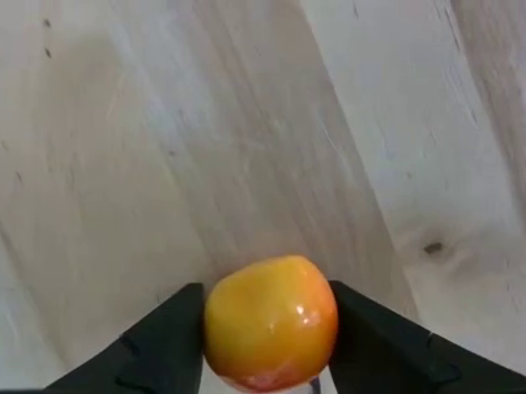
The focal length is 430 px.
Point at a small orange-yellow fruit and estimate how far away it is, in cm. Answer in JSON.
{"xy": [270, 322], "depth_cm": 8.2}
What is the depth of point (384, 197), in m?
0.101
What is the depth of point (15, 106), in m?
0.098
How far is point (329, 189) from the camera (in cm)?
10.1
